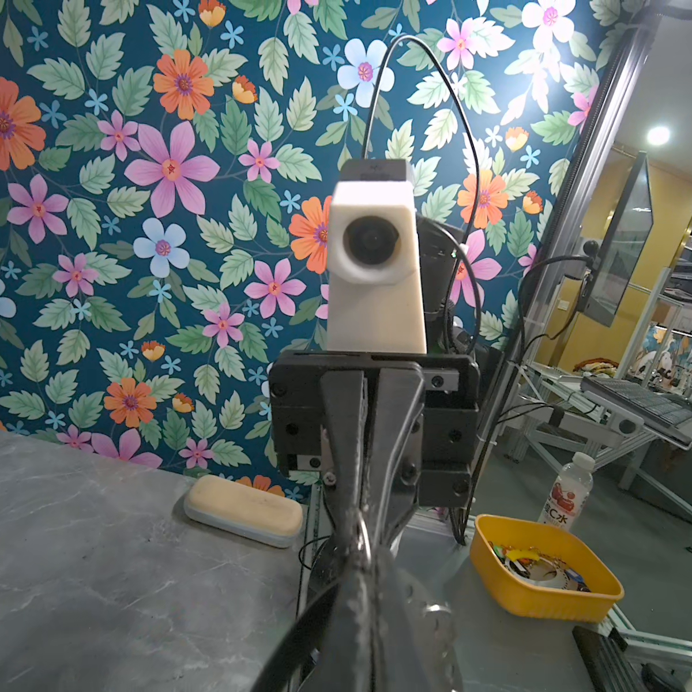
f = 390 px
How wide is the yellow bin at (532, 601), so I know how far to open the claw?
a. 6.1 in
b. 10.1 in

b.

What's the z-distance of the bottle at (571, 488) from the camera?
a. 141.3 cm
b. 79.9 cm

b.

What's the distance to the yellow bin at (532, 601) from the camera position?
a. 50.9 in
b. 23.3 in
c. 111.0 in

b.

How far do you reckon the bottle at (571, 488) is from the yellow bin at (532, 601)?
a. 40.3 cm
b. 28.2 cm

b.

